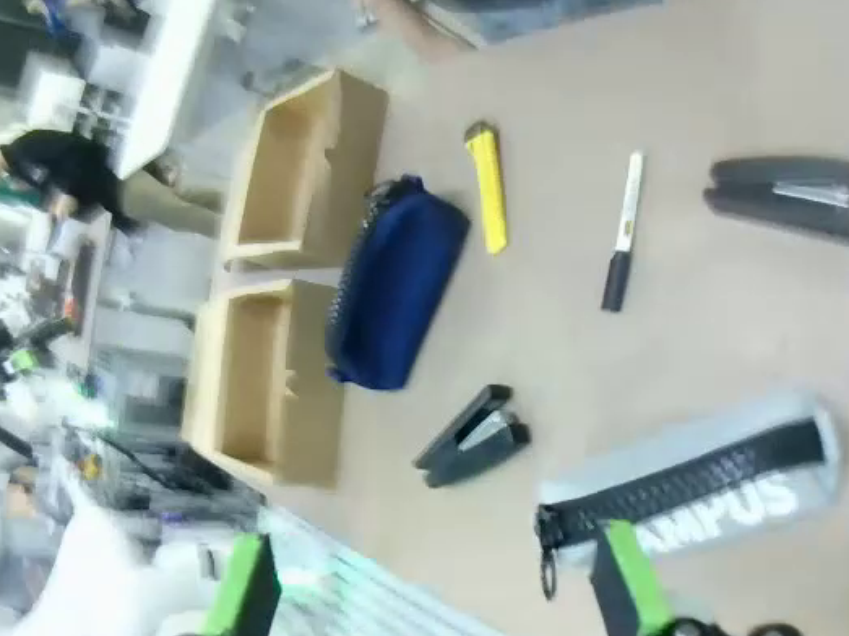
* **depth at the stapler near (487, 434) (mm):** 511
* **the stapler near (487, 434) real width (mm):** 54
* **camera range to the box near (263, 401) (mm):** 833
